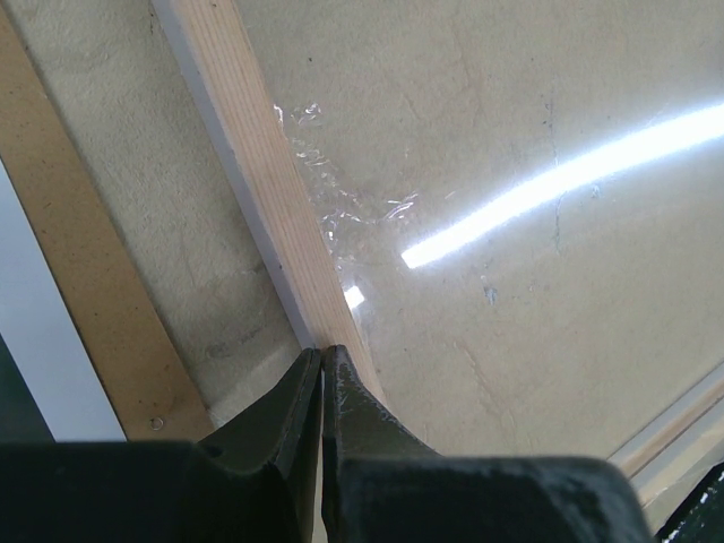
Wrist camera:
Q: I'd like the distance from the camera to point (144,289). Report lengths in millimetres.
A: Roughly 136 mm.
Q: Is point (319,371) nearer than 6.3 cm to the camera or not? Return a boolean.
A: False
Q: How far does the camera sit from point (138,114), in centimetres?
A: Around 12.9 cm.
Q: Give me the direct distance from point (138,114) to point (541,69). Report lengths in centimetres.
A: About 14.9 cm, straight-line.
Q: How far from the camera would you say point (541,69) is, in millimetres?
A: The camera is 191 mm from point (541,69).
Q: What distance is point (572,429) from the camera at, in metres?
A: About 0.245 m from the camera.
